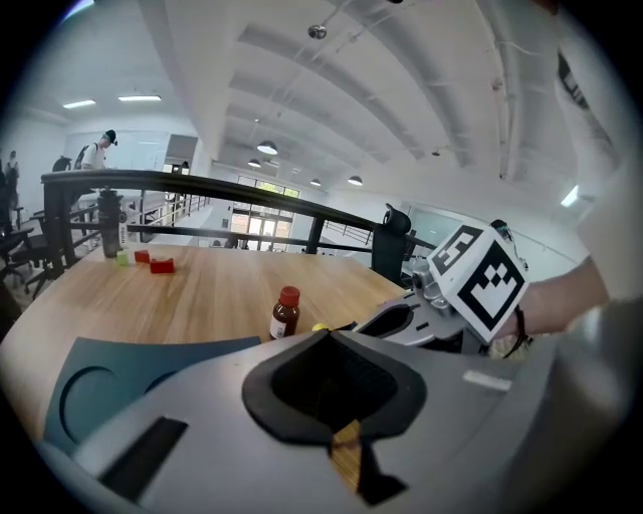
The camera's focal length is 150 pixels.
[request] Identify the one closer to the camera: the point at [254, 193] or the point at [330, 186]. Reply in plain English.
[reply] The point at [254, 193] is closer to the camera.
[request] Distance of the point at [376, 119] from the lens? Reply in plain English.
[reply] I'd say 307 centimeters.
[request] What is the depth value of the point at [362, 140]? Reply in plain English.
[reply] Looks like 416 centimeters.
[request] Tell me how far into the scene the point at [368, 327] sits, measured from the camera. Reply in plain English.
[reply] The point at [368, 327] sits about 17 centimeters away.
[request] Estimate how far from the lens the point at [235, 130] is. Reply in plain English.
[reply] Maybe 418 centimeters.
